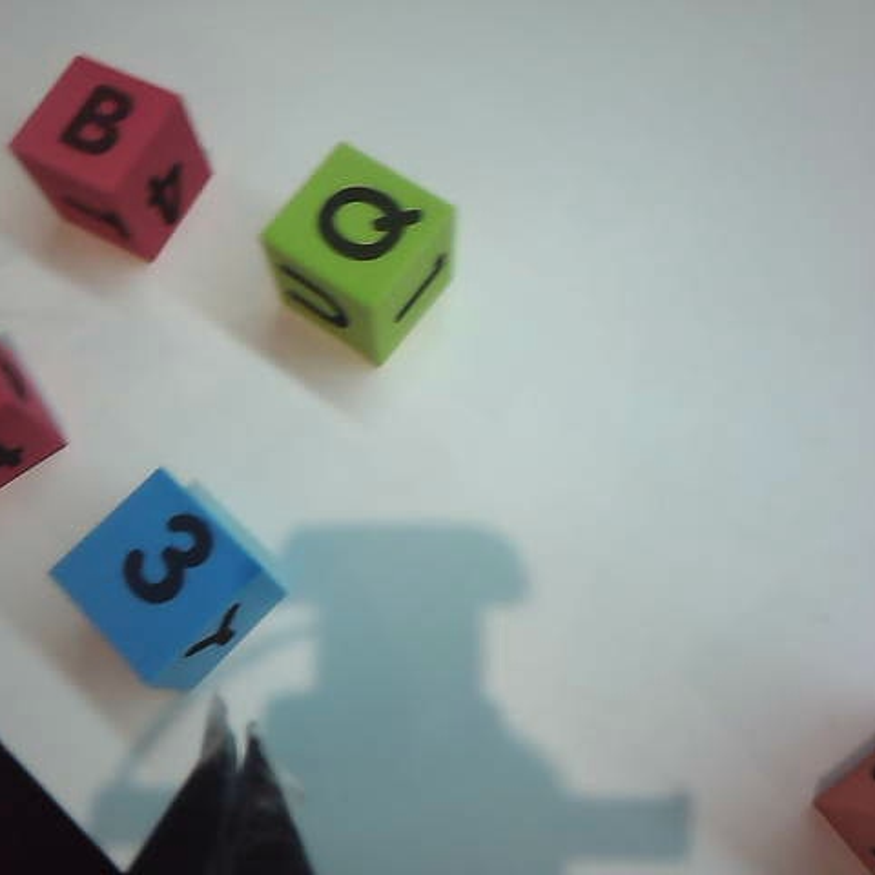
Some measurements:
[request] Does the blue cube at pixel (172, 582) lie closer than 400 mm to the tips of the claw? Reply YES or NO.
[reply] YES
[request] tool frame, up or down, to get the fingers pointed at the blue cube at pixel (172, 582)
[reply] down
